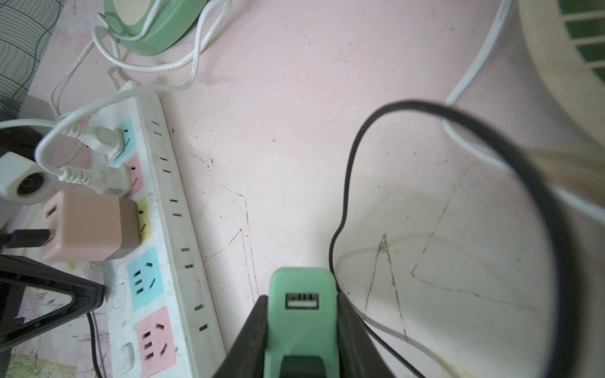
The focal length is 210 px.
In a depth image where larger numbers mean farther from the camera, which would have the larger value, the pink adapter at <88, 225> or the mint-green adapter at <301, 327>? the pink adapter
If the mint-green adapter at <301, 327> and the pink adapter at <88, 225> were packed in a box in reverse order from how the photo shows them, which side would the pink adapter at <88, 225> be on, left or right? right
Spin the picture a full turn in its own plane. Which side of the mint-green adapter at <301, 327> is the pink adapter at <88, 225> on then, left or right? left
